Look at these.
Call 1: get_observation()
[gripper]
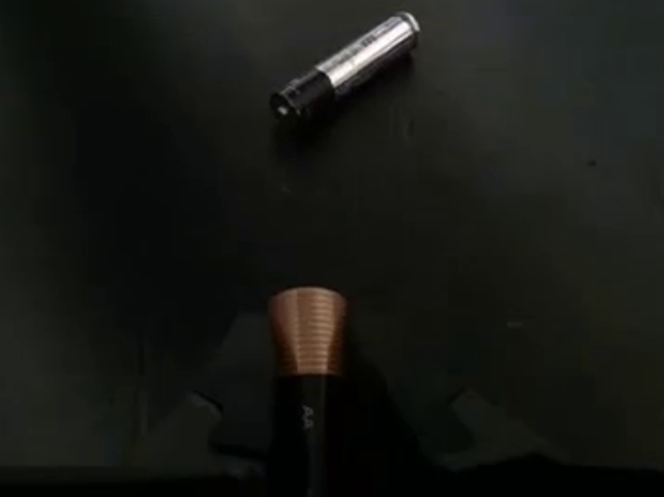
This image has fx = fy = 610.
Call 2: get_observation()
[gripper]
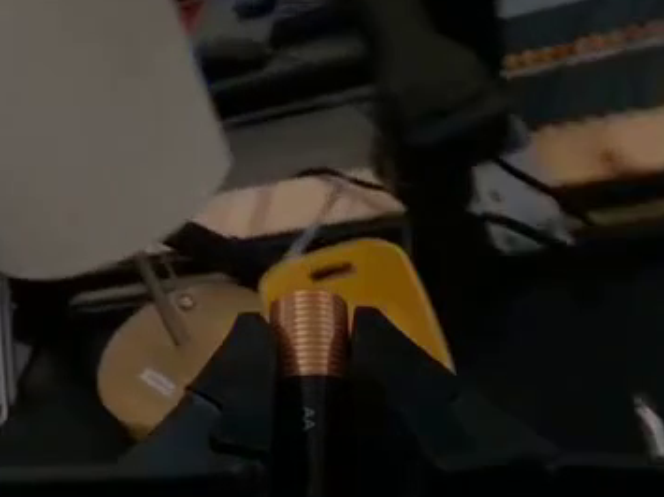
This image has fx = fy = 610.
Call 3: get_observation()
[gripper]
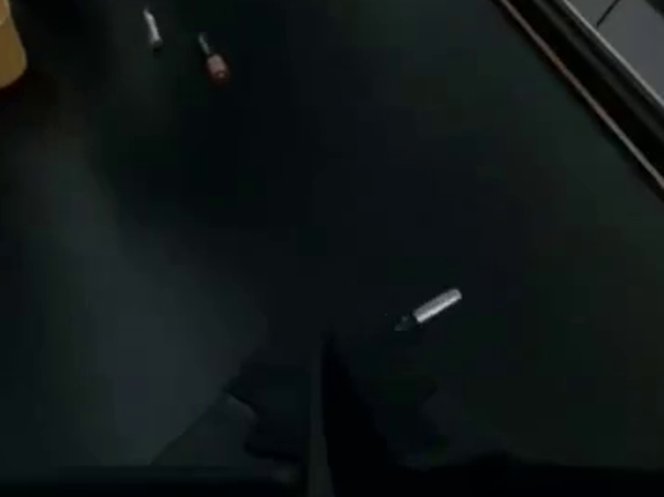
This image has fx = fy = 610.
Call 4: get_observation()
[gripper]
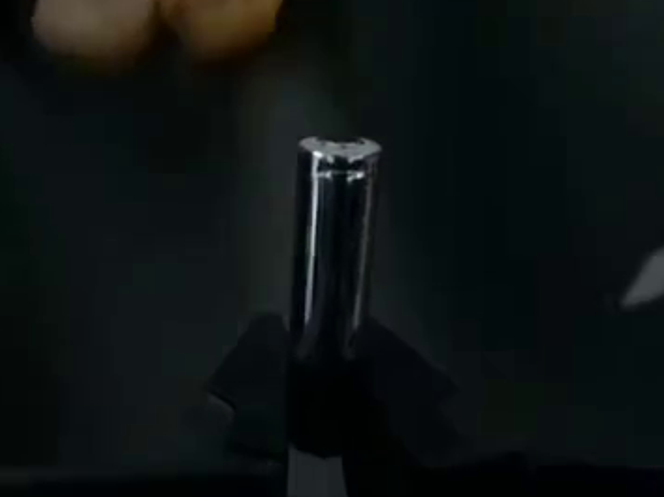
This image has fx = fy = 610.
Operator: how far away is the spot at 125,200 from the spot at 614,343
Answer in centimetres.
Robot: That's roughly 36.6 cm.
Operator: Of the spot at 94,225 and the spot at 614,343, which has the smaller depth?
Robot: The spot at 614,343, by the look of it.
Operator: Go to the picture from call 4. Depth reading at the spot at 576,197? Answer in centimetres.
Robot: Maybe 43.4 cm.
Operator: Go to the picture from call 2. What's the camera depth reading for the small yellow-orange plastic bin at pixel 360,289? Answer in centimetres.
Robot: 45.8 cm from the camera.
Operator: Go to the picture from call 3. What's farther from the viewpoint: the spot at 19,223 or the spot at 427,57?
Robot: Farther: the spot at 427,57
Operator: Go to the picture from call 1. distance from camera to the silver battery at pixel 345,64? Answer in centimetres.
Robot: I'd estimate 12.9 cm.
